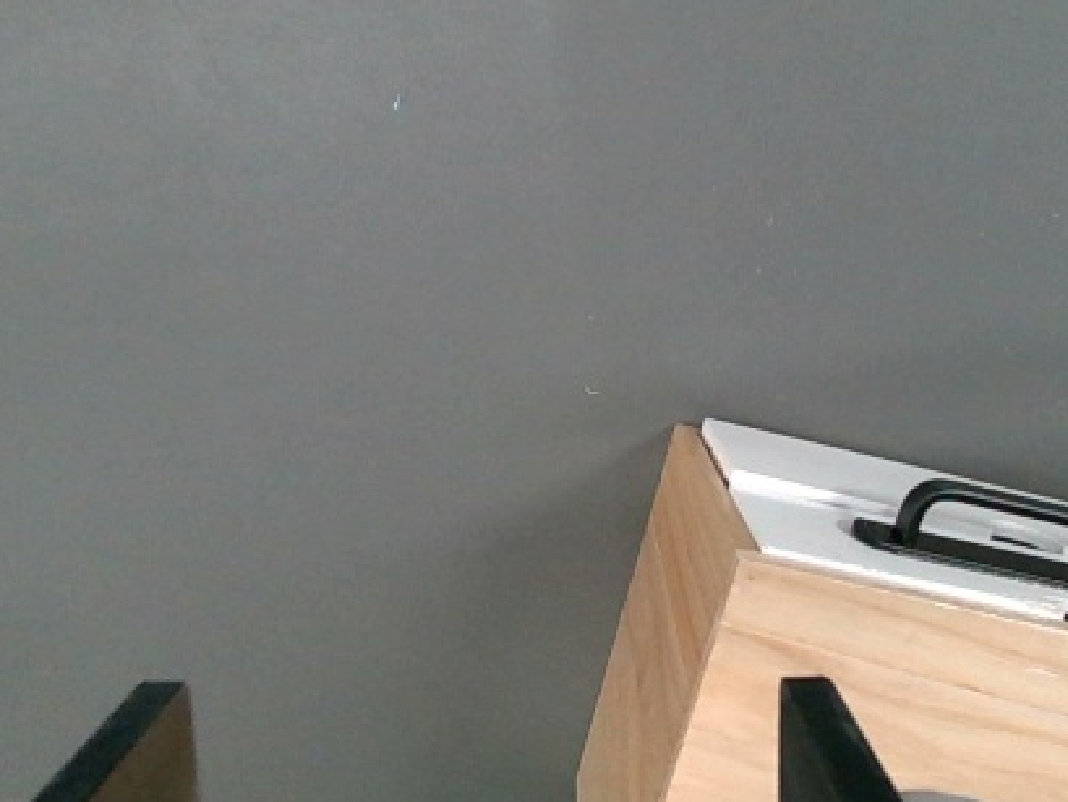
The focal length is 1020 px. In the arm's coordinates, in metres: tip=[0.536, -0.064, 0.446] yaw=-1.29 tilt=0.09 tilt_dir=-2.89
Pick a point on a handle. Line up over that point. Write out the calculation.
Handle: at (943, 489)
Going straight down, the gripper lands at: (538, 330)
Error right in the picture ≈ 0.188 m
Error up in the picture ≈ -0.054 m
Picture right, in the arm's axes = (cos(yaw), sin(yaw)) = (cos(-1.29), sin(-1.29)) = (0.277, -0.961)
Picture up, in the arm's axes = (-sin(yaw), cos(yaw)) = (0.961, 0.277)
Move = error right * picture right + error up * picture up = 0.188 * (0.277, -0.961) + (-0.054) * (0.961, 0.277) = (0.000, -0.196) m
Goal = tip + move = (0.536, -0.064) + (0.000, -0.196) = (0.536, -0.260) m
Distance to move = sqrt(0.000^2 + (-0.196)^2) = 0.196 m
Already lined up (within 0.02 m)? 0.196 >= 0.02, so no
